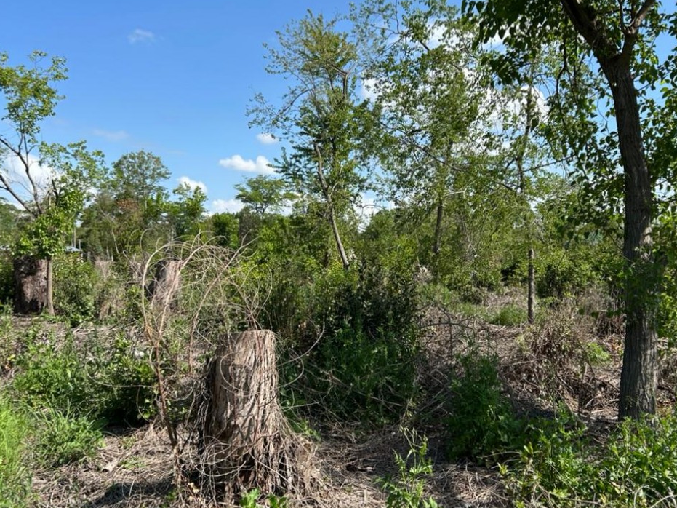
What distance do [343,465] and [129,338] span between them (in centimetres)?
286

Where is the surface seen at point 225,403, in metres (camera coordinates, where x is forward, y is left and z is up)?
(3.76, 0.75, -1.00)

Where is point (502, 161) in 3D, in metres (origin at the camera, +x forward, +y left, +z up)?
(8.49, -2.53, 1.42)

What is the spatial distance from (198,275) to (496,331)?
4.79 metres

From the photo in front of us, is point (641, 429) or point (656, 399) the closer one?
point (641, 429)

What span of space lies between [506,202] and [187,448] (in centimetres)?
568

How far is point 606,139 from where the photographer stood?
511 centimetres

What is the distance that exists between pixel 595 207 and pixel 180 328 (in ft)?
14.3

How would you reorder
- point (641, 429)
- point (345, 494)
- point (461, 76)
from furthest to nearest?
point (461, 76) > point (345, 494) > point (641, 429)

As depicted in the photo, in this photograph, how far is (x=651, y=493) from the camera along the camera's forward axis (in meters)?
2.93

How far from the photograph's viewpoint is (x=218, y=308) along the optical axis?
540 cm

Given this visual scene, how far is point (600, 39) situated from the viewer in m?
4.62

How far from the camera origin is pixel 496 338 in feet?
24.0

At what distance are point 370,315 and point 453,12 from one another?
252 inches

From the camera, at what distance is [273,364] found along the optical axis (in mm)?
3904

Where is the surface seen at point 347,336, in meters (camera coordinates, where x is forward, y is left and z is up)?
(6.28, -0.11, -0.93)

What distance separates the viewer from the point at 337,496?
12.8 ft

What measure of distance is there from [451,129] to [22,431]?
22.0ft

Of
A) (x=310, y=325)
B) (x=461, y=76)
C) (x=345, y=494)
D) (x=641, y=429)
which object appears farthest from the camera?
(x=461, y=76)

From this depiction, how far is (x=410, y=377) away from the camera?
5623 millimetres

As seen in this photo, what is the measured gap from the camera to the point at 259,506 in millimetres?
3581

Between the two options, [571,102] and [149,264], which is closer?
[149,264]

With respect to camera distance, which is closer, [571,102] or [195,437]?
[195,437]
